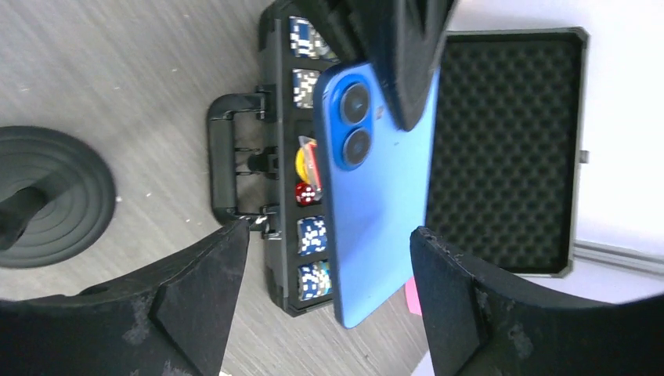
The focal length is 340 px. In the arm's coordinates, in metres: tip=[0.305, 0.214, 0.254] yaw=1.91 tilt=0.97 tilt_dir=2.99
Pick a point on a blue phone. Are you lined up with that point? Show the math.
Blue phone: at (374, 156)
Where the gripper would land if lowered straight down: (326, 227)
Error right in the image ≈ 0.016 m
Error up in the image ≈ 0.031 m
Image right, in the arm's axes = (cos(yaw), sin(yaw)) = (cos(1.91), sin(1.91)) = (-0.333, 0.943)
Image up, in the arm's axes = (-sin(yaw), cos(yaw)) = (-0.943, -0.333)
Move = error right × image right + error up × image up = 0.016 × (-0.333, 0.943) + 0.031 × (-0.943, -0.333) = (-0.035, 0.005) m
New position = tip + move = (0.305, 0.214) + (-0.035, 0.005) = (0.270, 0.219) m
Distance to move = √((-0.035)² + 0.005²) = 0.035 m
Lined up (within 0.02 m)? 0.035 ≥ 0.02, so no
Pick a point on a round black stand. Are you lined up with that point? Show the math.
Round black stand: at (56, 178)
Where the gripper would land if lowered straight down: (326, 227)
Error right in the image ≈ -0.112 m
Error up in the image ≈ 0.017 m
Image right, in the arm's axes = (cos(yaw), sin(yaw)) = (cos(1.91), sin(1.91)) = (-0.333, 0.943)
Image up, in the arm's axes = (-sin(yaw), cos(yaw)) = (-0.943, -0.333)
Move = error right × image right + error up × image up = -0.112 × (-0.333, 0.943) + 0.017 × (-0.943, -0.333) = (0.021, -0.111) m
New position = tip + move = (0.305, 0.214) + (0.021, -0.111) = (0.326, 0.103) m
Distance to move = √(0.021² + (-0.111)²) = 0.113 m
Lined up (within 0.02 m)? 0.113 ≥ 0.02, so no
